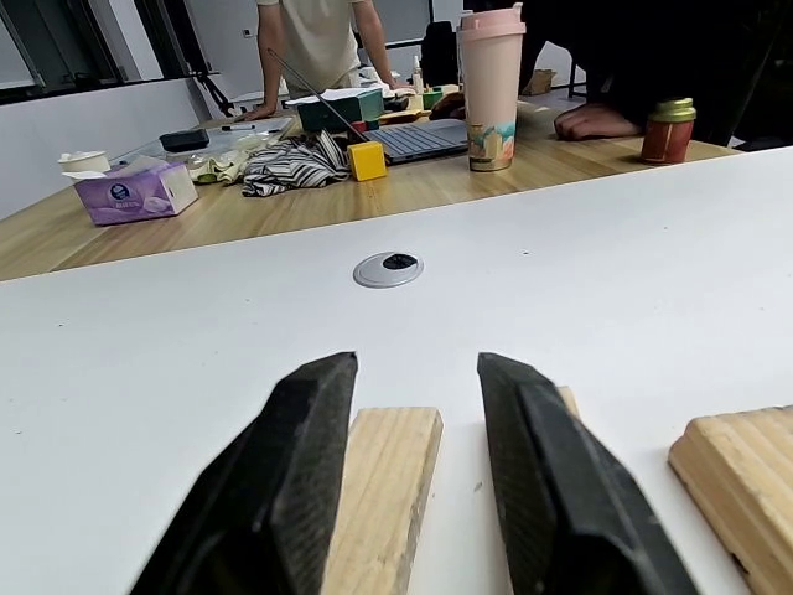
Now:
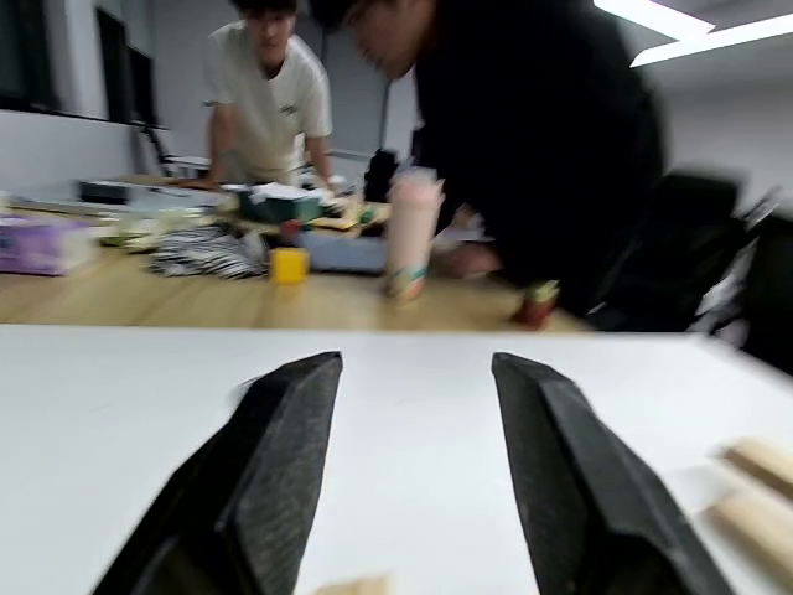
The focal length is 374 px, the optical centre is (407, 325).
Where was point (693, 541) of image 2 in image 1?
on the gripper
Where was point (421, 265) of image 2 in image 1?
[510, 121]
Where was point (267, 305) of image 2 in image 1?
[358, 200]
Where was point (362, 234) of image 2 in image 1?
[431, 119]
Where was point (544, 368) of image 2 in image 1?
on the gripper
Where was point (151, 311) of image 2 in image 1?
[259, 227]
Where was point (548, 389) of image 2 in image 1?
on the gripper
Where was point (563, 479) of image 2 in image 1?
on the gripper
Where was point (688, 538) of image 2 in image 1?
on the gripper
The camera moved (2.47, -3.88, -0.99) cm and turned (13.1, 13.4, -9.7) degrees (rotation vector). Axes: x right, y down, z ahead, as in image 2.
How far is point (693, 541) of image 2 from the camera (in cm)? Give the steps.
In image 1: it moves with the camera, so can't triangulate
Depth by eye ≈ 5.2 cm
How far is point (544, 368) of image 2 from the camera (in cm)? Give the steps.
In image 1: it moves with the camera, so can't triangulate
Depth by eye ≈ 7.9 cm
